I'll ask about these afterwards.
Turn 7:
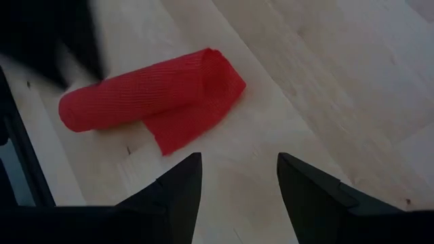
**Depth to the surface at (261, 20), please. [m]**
0.211 m

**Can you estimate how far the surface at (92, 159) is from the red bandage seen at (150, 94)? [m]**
0.102 m

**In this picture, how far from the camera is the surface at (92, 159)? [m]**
0.223 m

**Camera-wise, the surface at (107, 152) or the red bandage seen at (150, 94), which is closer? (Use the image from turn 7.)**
The red bandage seen at (150, 94)

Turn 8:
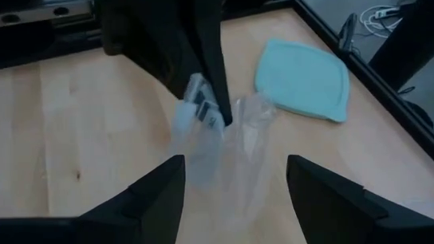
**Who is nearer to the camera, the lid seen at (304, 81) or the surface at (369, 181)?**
The surface at (369, 181)

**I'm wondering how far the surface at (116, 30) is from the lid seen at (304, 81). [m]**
0.390 m

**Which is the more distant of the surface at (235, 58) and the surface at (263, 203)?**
The surface at (235, 58)

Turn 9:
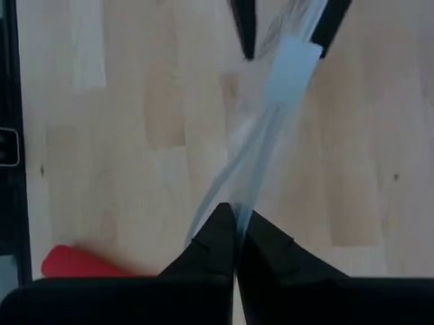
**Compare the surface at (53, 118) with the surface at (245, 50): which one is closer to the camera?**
The surface at (245, 50)

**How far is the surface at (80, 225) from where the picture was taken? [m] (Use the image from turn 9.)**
0.325 m

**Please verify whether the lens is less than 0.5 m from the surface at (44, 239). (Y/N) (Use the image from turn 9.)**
Y

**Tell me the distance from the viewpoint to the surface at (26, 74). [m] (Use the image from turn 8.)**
0.430 m

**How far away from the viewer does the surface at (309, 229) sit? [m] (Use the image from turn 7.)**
0.075 m

